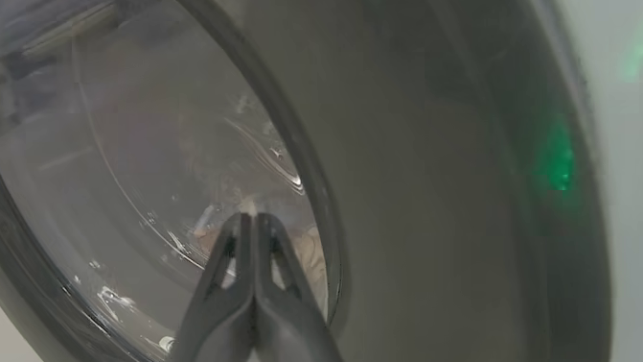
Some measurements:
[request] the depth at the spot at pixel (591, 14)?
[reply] The spot at pixel (591, 14) sits about 5.8 inches away.
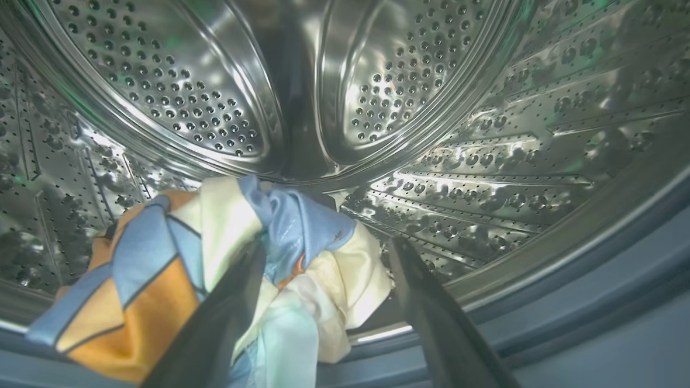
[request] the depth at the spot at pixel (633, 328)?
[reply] The spot at pixel (633, 328) sits about 3.4 inches away.
